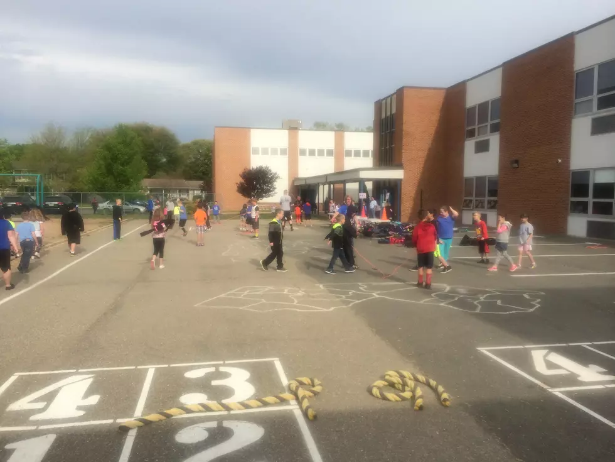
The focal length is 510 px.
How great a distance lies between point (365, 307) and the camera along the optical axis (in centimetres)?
900

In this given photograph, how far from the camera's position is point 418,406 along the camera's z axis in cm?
466

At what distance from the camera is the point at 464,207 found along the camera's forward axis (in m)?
30.0

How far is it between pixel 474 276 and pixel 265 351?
24.3 ft

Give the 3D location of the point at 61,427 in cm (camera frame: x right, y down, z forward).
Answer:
(-208, 166, 433)

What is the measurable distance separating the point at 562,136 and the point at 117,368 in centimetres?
2099

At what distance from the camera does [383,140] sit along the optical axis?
36.0 m

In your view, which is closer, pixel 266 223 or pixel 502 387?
pixel 502 387

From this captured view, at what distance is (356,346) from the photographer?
21.9 ft

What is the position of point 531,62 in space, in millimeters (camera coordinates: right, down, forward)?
(10166, -7621, 23141)

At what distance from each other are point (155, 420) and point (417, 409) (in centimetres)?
232

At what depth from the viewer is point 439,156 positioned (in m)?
31.9

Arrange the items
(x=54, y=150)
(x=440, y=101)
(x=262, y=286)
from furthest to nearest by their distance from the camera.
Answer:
(x=54, y=150) > (x=440, y=101) > (x=262, y=286)

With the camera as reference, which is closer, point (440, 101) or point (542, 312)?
point (542, 312)

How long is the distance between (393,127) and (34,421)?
3172 cm

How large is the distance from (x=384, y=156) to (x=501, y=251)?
23417mm

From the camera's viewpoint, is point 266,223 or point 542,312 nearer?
point 542,312

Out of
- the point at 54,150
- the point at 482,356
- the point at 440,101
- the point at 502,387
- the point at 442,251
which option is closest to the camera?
the point at 502,387

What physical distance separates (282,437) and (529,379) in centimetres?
289

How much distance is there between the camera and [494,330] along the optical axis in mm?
7445

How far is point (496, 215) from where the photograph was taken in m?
26.6

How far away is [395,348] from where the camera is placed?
21.6 ft

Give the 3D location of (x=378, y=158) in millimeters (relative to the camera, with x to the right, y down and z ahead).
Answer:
(5174, -5288, 37094)
